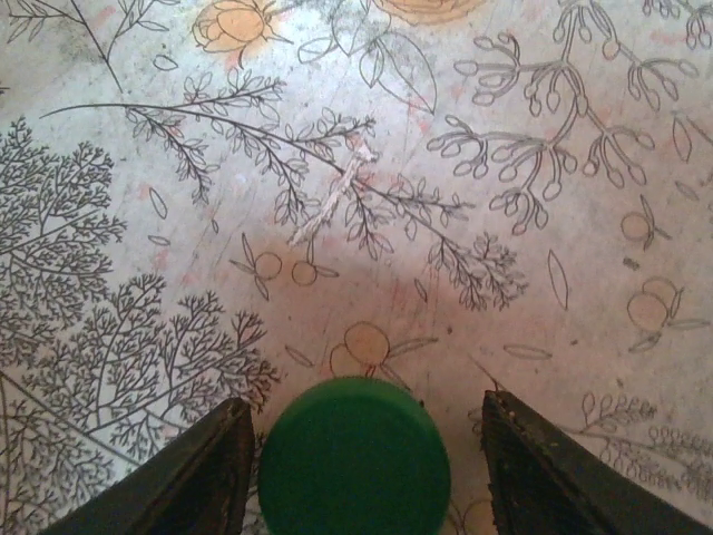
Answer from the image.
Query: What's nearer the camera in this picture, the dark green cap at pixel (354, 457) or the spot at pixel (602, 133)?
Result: dark green cap at pixel (354, 457)
